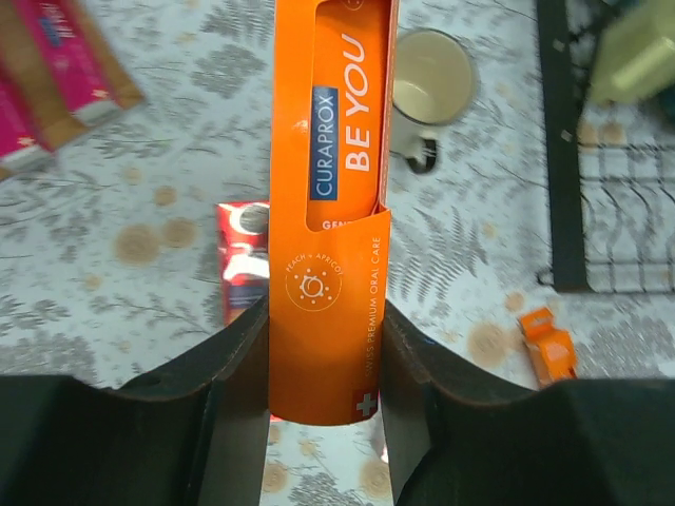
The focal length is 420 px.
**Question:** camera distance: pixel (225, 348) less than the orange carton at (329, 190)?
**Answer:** yes

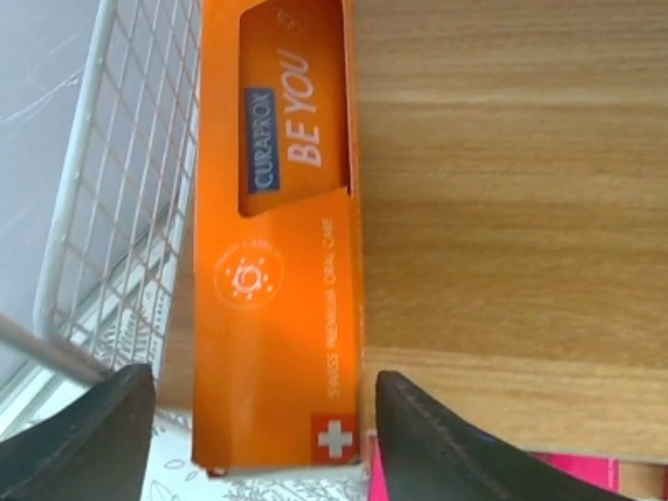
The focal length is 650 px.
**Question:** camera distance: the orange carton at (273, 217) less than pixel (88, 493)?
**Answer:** no

